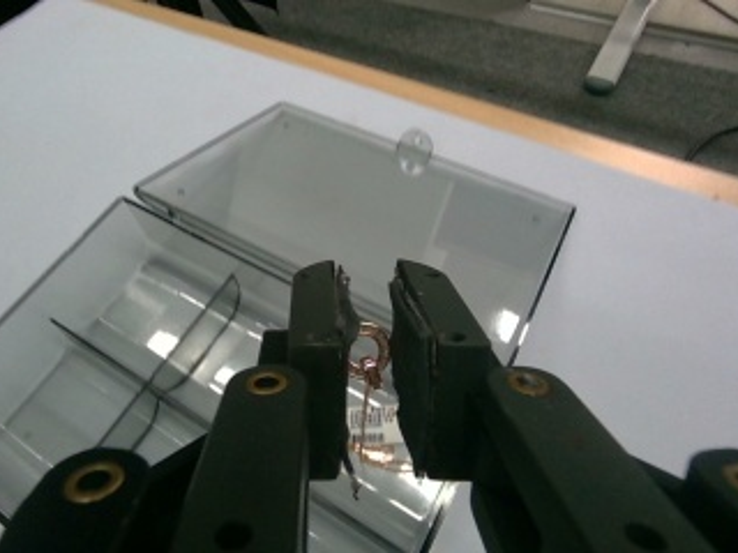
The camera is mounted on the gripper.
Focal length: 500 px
Prompt: Give the pixel coordinates of an open box.
Response: (47, 381)

